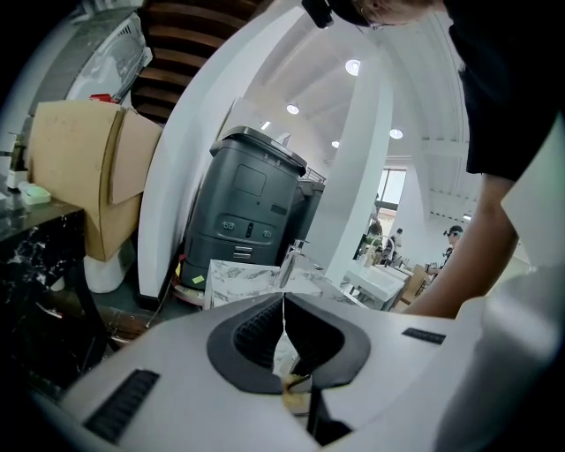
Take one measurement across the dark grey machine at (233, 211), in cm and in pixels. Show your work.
Actual span ≈ 54.0 cm
Opposite edges: (195, 200), (286, 227)
Span in the image = √((286 - 195)² + (227 - 200)²) = 95 px
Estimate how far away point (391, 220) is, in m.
4.485
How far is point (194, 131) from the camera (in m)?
0.486
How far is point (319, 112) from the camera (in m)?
4.220
